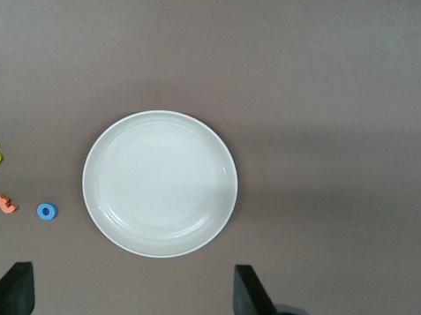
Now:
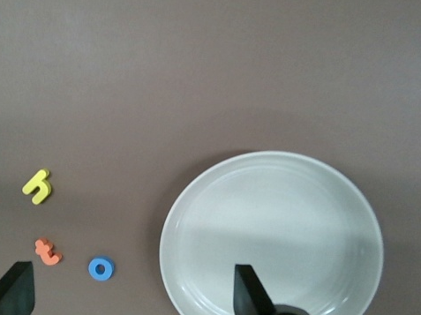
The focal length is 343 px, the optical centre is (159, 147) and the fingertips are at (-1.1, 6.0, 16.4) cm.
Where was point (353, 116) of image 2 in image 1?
[213, 80]
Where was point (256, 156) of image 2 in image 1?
[143, 115]
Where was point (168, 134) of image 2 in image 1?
[80, 105]
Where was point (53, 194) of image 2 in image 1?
[3, 160]
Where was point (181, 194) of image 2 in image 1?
[91, 148]
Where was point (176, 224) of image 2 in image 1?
[93, 171]
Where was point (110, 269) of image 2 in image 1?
[53, 210]
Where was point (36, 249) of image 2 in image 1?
out of view
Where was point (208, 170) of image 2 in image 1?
[109, 128]
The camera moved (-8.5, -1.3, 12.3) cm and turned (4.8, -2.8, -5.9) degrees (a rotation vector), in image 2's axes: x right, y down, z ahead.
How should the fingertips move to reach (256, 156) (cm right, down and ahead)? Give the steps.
Match in image 1: (143, 115)
Lens distortion: small
With the camera's turn undone = (143, 115) rotated by (-4.8, 2.8, 5.9) degrees = (162, 143)
Parallax in x = 162 - 256 = -94 px
Pixels from centre = 162 - 159 = 3 px
Depth = (focal length × move right - pixels from centre × move ahead) / parallax = (343 × (-8.5) - 3 × 12.3) / (-94) = (-2915.5 - 36.9) / (-94) = -2952.4 / (-94) = 31.4 cm
Right of the camera = (x - centre x) × depth / focal length = (256 - 159) × 31.4 / 343 = 8.9 cm
Down from the camera = (y - centre y) × depth / focal length = (156 - 147) × 31.4 / 343 = 0.8 cm
From the fingertips = (right, down, depth) - fingertips = (8.9, 0.8, 31.4) - (-1.1, 6.0, 16.4) = (10.0, -5.2, 15.0) cm
Between the fingers? no
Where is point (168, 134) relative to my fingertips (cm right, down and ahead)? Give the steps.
Match in image 1: (80, 105)
Lens distortion: small
With the camera's turn undone = (80, 105) rotated by (-4.8, 2.8, 5.9) degrees = (101, 127)
Parallax in x = 101 - 168 = -67 px
Pixels from centre = 101 - 159 = -58 px
Depth = (focal length × move right - pixels from centre × move ahead) / parallax = (343 × (-8.5) - (-58) × 12.3) / (-67) = (-2915.5 - (-713.4)) / (-67) = -2202.1 / (-67) = 32.9 cm
Right of the camera = (x - centre x) × depth / focal length = (168 - 159) × 32.9 / 343 = 0.9 cm
Down from the camera = (y - centre y) × depth / focal length = (134 - 147) × 32.9 / 343 = -1.2 cm
From the fingertips = (right, down, depth) - fingertips = (0.9, -1.2, 32.9) - (-1.1, 6.0, 16.4) = (2.0, -7.2, 16.5) cm
Between the fingers? no
